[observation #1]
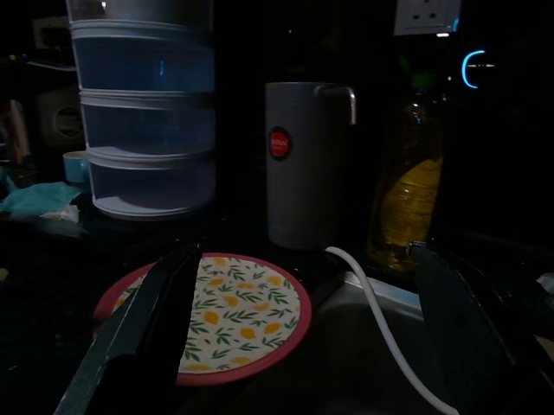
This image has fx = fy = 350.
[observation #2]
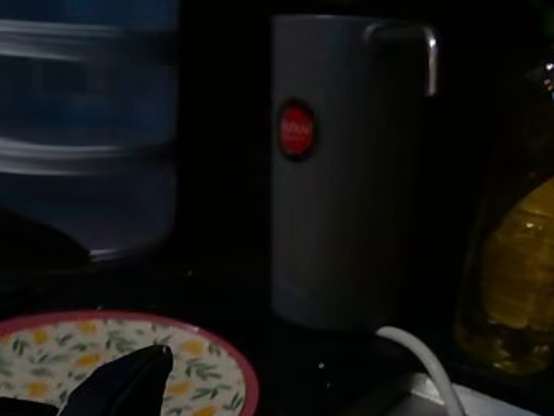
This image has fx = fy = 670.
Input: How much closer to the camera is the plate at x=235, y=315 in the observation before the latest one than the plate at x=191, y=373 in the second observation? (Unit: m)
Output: 0.077
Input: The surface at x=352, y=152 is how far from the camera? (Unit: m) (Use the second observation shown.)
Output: 0.479
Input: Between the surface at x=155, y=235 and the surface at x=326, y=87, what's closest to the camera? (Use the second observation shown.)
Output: surface at x=326, y=87
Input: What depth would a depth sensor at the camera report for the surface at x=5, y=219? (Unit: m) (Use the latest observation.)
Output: 0.283
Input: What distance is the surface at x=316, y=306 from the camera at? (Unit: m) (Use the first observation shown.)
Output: 0.436
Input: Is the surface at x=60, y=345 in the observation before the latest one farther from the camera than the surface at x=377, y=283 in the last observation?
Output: no
